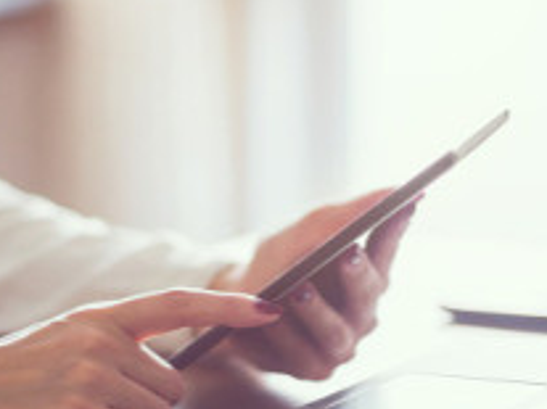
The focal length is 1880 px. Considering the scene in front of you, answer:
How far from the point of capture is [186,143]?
3.14 meters

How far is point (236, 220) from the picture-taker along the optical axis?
330 cm

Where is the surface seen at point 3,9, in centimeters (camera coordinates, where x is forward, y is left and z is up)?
(297, 42, 31)

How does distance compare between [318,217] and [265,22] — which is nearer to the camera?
[318,217]

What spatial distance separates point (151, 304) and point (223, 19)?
2329 mm

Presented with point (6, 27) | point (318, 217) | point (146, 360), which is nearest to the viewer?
point (146, 360)

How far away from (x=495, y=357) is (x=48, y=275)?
36 cm

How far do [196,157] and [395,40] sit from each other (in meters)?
0.44

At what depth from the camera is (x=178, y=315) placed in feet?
3.05

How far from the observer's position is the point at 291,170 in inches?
131

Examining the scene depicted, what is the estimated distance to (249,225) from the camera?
3273mm

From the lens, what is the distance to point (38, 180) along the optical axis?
323 cm

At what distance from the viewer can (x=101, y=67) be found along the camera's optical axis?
123 inches

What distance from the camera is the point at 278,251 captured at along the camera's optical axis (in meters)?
1.17

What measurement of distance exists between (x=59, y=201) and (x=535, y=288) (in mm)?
1988

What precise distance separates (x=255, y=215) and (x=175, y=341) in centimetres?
213

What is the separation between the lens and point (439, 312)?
1.25 meters

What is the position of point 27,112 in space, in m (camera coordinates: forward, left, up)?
(3.19, 0.42, 0.16)

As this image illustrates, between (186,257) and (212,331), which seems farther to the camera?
(186,257)

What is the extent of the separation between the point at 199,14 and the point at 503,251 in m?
1.72

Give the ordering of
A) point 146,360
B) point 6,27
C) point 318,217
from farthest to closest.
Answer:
point 6,27 → point 318,217 → point 146,360

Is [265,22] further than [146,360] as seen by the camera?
Yes

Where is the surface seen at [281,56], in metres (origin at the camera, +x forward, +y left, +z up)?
(3.26, -0.01, 0.26)
